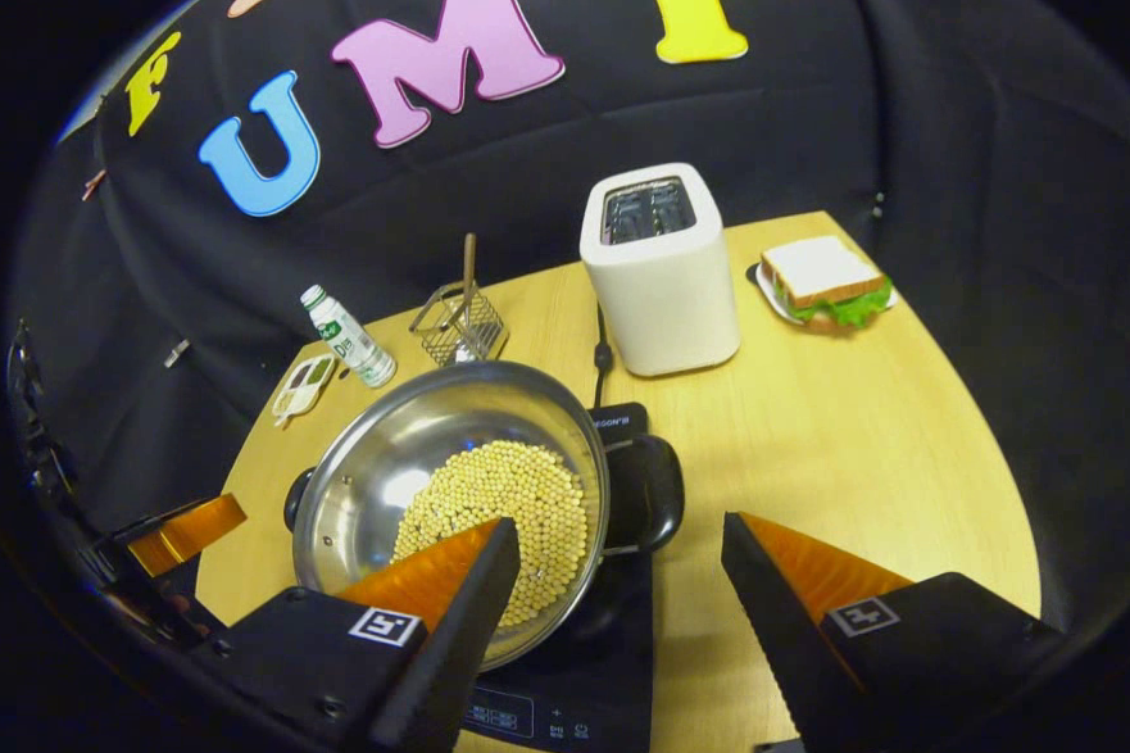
Q1. If a vertical line swept across the image from left to right, which would it hit last: the sandwich or the white toaster?
A1. the sandwich

Q2. Would the left arm have the shorter reach to the sandwich, if arms stood at the photo's left and right edges?
A2. no

